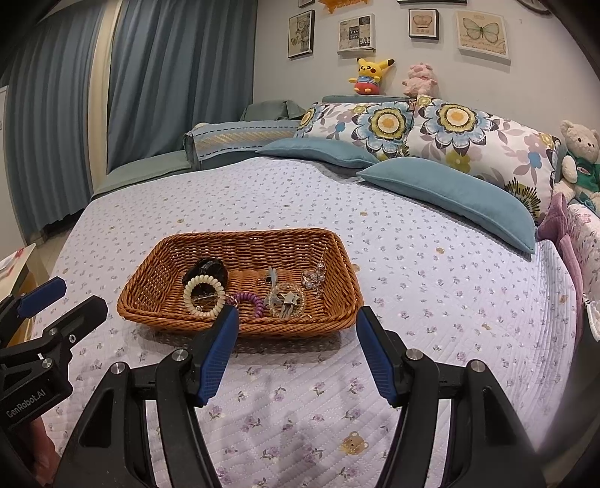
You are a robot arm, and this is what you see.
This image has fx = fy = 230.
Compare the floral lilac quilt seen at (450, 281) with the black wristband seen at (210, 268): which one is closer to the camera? The black wristband.
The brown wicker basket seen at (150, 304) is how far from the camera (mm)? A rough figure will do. 262 mm.
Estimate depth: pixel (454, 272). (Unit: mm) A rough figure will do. 381 mm.
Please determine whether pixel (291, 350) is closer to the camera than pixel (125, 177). Yes.
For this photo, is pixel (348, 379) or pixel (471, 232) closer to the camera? Pixel (348, 379).
